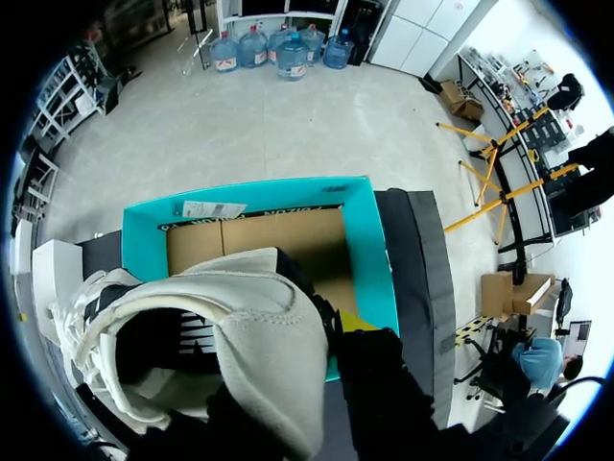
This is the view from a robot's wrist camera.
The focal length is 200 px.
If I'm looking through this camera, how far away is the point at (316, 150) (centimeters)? 132.2 cm.
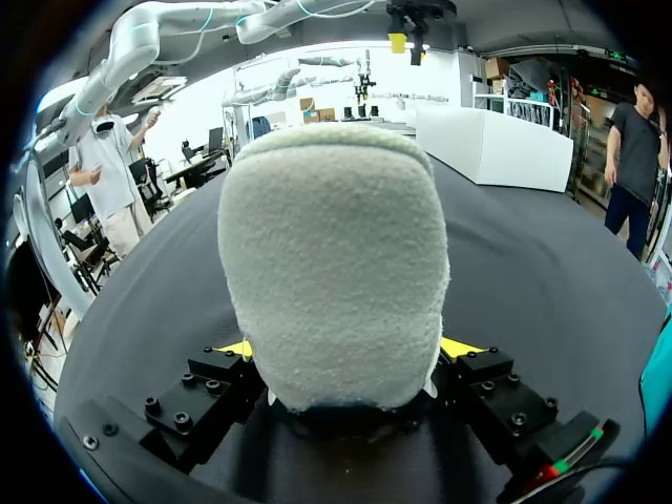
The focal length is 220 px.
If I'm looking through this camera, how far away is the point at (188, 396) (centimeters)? 4.8 cm.
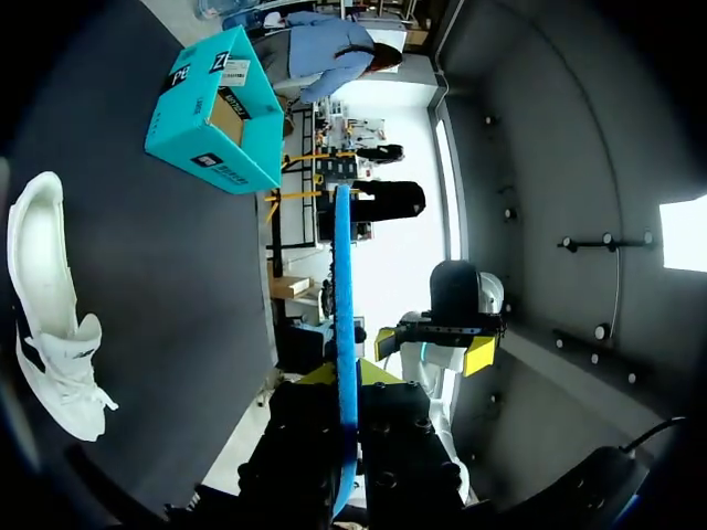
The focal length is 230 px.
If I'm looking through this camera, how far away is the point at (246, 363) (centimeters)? 66.4 cm.
